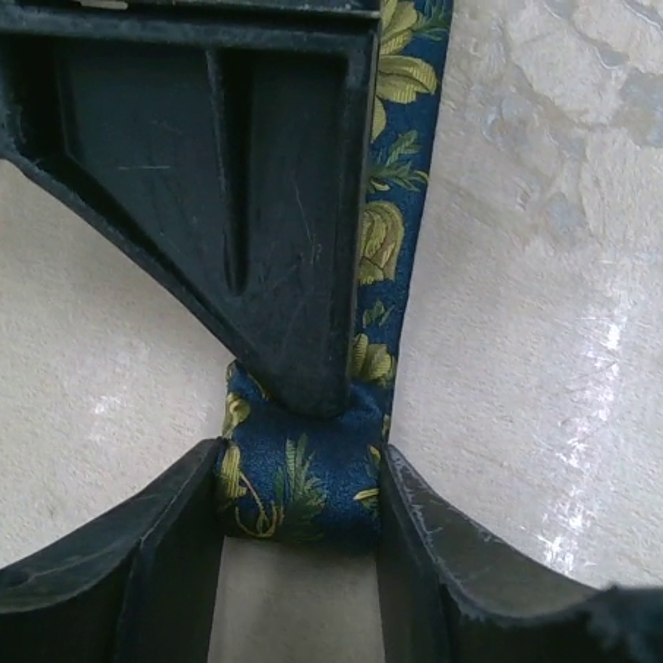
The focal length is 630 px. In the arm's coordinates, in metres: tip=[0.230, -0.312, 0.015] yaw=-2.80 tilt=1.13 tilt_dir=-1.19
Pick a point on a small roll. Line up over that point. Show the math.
Small roll: pixel (302, 491)
Where the gripper would land: (298, 458)
Offset right in the image ≈ 0.003 m
Offset up in the image ≈ -0.009 m
Image right, in the arm's axes = (cos(yaw), sin(yaw)) = (cos(-2.80), sin(-2.80)) = (-0.942, -0.335)
Image up, in the arm's axes = (-sin(yaw), cos(yaw)) = (0.335, -0.942)
Move = offset right × image right + offset up × image up = 0.003 × (-0.942, -0.335) + (-0.009) × (0.335, -0.942) = (-0.006, 0.007) m
Goal = tip + move = (0.230, -0.312) + (-0.006, 0.007) = (0.224, -0.305) m
Length of the move = √((-0.006)² + 0.007²) = 0.009 m
Lined up to begin with (within 0.02 m)? 0.009 < 0.02, so yes
